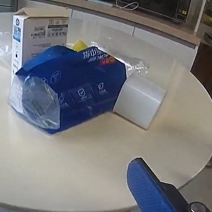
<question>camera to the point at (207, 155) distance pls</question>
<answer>Around 0.319 m.</answer>
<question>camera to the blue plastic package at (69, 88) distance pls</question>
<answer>Around 0.290 m.</answer>
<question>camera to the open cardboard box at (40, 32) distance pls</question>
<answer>Around 0.277 m.</answer>
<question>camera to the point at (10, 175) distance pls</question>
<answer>Around 0.198 m.</answer>
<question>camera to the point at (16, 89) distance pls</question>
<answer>Around 0.252 m.</answer>
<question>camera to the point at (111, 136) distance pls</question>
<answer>Around 0.295 m.</answer>
